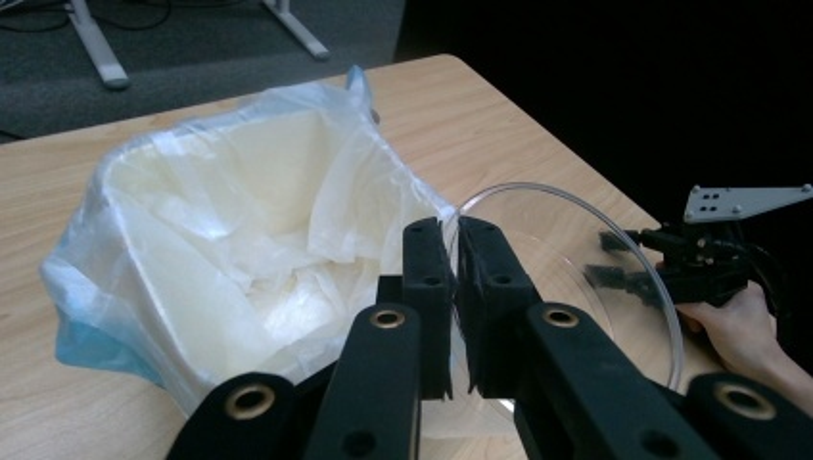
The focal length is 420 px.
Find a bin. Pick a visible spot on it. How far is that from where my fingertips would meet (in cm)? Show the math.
Where the fingertips would meet: at (442, 257), depth ≈ 11.4 cm
Bin: at (248, 202), depth ≈ 29.6 cm
Ahead = object depth - fingertip depth = 29.6 - 11.4 = 18.2 cm
Right of the fingertips ≈ -12.2 cm
Down from the fingertips ≈ -2.8 cm
Distance = √(ahead² + right² + down²) = √(18.2² + (-12.2)² + (-2.8)²) = 22.1 cm
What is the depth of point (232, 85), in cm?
151.8
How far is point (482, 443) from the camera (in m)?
0.315
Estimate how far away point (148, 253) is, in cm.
19.6
